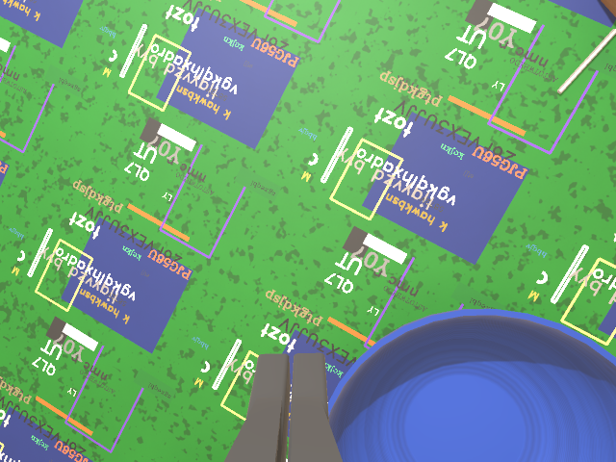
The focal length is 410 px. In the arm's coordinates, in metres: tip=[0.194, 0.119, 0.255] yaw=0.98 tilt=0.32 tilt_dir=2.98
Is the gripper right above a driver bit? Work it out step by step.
Driver bit: pixel (586, 61)
Spot straight below the gripper: (339, 276)
Gap right in the image: about 0.144 m
Gap up in the image: about 0.126 m
Image right, in the arm's axes = (cos(yaw), sin(yaw)) = (cos(0.98), sin(0.98)) = (0.557, 0.830)
Image up, in the arm's axes = (-sin(yaw), cos(yaw)) = (-0.830, 0.557)
Move = gap right * image right + gap up * image up = 0.144 * (0.557, 0.830) + 0.126 * (-0.830, 0.557) = (-0.024, 0.190) m
New position = tip + move = (0.194, 0.119) + (-0.024, 0.190) = (0.170, 0.309) m
Distance to move = sqrt((-0.024)^2 + 0.190^2) = 0.192 m
Lined up (within 0.02 m)? 0.192 >= 0.02, so no
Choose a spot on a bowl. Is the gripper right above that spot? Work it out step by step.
Bowl: pixel (478, 393)
Spot straight below the gripper: (339, 276)
Gap right in the image: about 0.083 m
Gap up in the image: about -0.070 m
Image right, in the arm's axes = (cos(yaw), sin(yaw)) = (cos(0.98), sin(0.98)) = (0.557, 0.830)
Image up, in the arm's axes = (-sin(yaw), cos(yaw)) = (-0.830, 0.557)
Move = gap right * image right + gap up * image up = 0.083 * (0.557, 0.830) + (-0.070) * (-0.830, 0.557) = (0.104, 0.030) m
New position = tip + move = (0.194, 0.119) + (0.104, 0.030) = (0.298, 0.149) m
Distance to move = sqrt(0.104^2 + 0.030^2) = 0.108 m
Lined up (within 0.02 m)? 0.108 >= 0.02, so no
